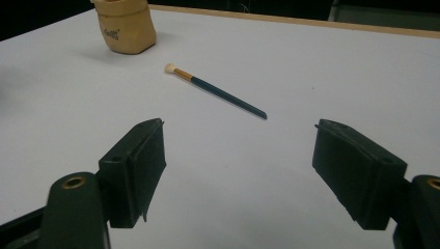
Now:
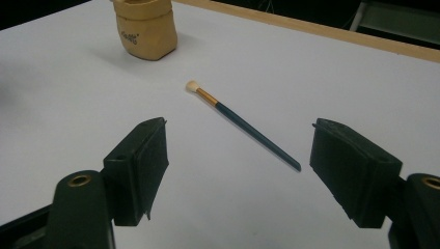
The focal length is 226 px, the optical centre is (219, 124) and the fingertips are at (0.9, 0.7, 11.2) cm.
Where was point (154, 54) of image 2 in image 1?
[134, 47]
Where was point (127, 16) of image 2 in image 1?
[107, 13]
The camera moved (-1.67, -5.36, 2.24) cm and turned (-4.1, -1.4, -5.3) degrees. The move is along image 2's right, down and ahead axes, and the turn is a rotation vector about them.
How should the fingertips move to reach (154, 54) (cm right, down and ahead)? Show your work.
Same point in image 1: (134, 47)
Lens distortion: small
Corrected for the turn = (134, 47) rotated by (4.1, 1.4, 5.3) degrees = (146, 22)
Parallax in y = 22 − 54 = -32 px
Pixels from centre = 22 − 124 = -102 px
Depth = (focal length × move down − pixels from centre × move ahead) ÷ parallax = (226 × (-5.36) − (-102) × 2.24) ÷ (-32) = (-1211.36 − (-228.48)) ÷ (-32) = -982.88 ÷ (-32) = 30.7 cm
Right of the camera = (x − centre x) × depth ÷ focal length = (154 − 219) × 30.7 ÷ 226 = -8.8 cm
Down from the camera = (y − centre y) × depth ÷ focal length = (54 − 124) × 30.7 ÷ 226 = -9.5 cm
From the fingertips = (right, down, depth) − fingertips = (-8.8, -9.5, 30.7) − (0.9, 0.7, 11.2) = (-9.7, -10.2, 19.5) cm
Would closing now pinch that exact spot? no
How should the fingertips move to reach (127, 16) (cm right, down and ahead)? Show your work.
Same point in image 1: (107, 13)
Lens distortion: small
Corrected for the turn = (107, 13) rotated by (4.1, 1.4, 5.3) degrees = (121, -16)
Parallax in y = -16 − 16 = -32 px
Pixels from centre = -16 − 124 = -140 px
Depth = (focal length × move down − pixels from centre × move ahead) ÷ parallax = (226 × (-5.36) − (-140) × 2.24) ÷ (-32) = (-1211.36 − (-313.6)) ÷ (-32) = -897.76 ÷ (-32) = 28.1 cm
Right of the camera ≈ -11.5 cm
Down from the camera ≈ -13.5 cm
From the fingertips = (right, down, depth) − fingertips = (-11.5, -13.5, 28.1) − (0.9, 0.7, 11.2) = (-12.4, -14.2, 16.9) cm
Would closing now pinch that exact spot? no
